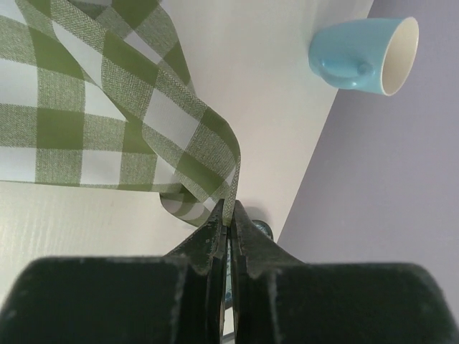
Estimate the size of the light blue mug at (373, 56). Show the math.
Real span ≈ 12.3 cm
Edges: (308, 56), (414, 56)
Span in pixels = 414 - 308 = 106 px
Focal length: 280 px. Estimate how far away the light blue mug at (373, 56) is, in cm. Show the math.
Depth = focal length * real span / span in pixels = 280 * 12.3 / 106 = 32.5 cm
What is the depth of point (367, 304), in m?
0.031
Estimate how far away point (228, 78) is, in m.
0.297
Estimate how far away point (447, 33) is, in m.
0.396
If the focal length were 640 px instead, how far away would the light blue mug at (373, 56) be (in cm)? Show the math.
Depth = focal length * real span / span in pixels = 640 * 12.3 / 106 = 74.3 cm
